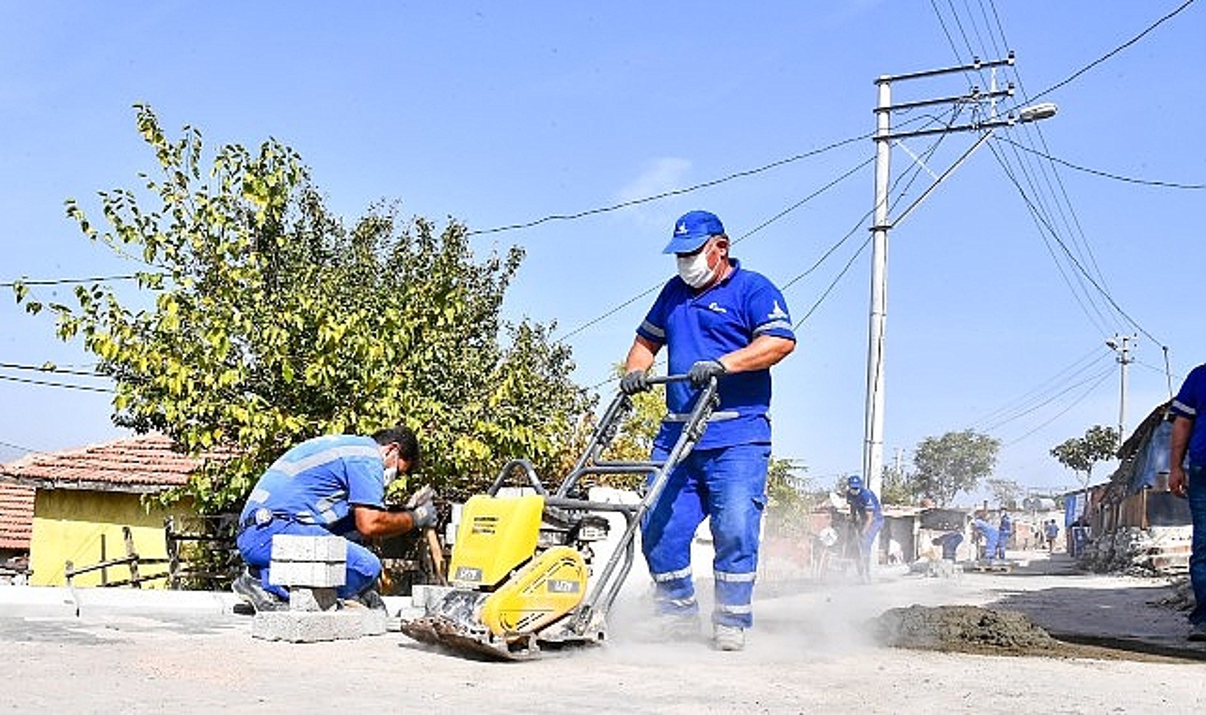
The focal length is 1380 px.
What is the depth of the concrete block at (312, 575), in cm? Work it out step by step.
Endpoints: (269, 574), (346, 575)
Actual size ≈ 34.1 cm
Apparent size = sqrt((346 - 269)^2 + (575 - 574)^2) = 77 px
Distance from the camera = focal length * actual size / apparent size = 1380 * 34.1 / 77 = 611.1 cm
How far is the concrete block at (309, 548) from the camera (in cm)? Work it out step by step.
Endpoints: (271, 548), (346, 549)
Actual size ≈ 33.4 cm
Apparent size = sqrt((346 - 271)^2 + (549 - 548)^2) = 75 px
Distance from the camera = focal length * actual size / apparent size = 1380 * 33.4 / 75 = 614.6 cm
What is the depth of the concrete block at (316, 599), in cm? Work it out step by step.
Endpoints: (289, 599), (337, 600)
Actual size ≈ 21.1 cm
Apparent size = sqrt((337 - 289)^2 + (600 - 599)^2) = 48 px
Distance from the camera = focal length * actual size / apparent size = 1380 * 21.1 / 48 = 606.6 cm
